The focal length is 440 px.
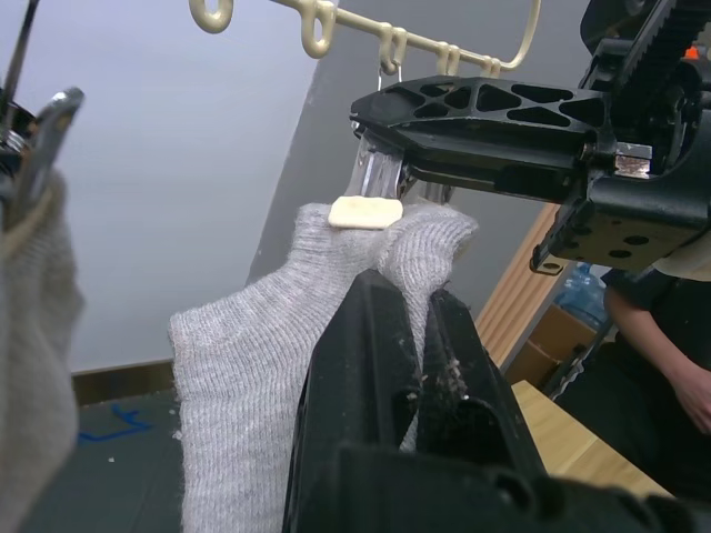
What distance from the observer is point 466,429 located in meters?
0.07

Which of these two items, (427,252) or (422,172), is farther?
(422,172)

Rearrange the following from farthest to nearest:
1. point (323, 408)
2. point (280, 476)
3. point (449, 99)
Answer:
1. point (449, 99)
2. point (280, 476)
3. point (323, 408)

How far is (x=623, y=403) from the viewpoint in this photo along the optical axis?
35.87 inches

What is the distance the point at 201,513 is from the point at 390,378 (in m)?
0.05

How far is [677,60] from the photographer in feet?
0.32

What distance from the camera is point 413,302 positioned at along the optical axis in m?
0.08

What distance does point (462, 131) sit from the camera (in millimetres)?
119

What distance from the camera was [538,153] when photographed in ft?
0.38

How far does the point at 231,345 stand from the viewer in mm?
106

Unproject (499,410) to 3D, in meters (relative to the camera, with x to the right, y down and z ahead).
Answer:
(0.021, 0.021, 0.063)

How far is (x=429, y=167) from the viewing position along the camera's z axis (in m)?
0.13

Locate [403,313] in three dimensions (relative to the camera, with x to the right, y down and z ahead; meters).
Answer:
(0.008, 0.008, 0.076)

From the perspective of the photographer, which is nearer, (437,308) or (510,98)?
(437,308)

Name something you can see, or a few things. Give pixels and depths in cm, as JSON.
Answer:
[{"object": "person", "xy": [654, 354], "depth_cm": 87.0}, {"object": "clip", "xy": [367, 211], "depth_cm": 12.0}]

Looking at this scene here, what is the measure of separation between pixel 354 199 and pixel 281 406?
2.36 inches

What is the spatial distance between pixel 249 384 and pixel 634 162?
0.11 meters

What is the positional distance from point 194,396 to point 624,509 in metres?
0.08
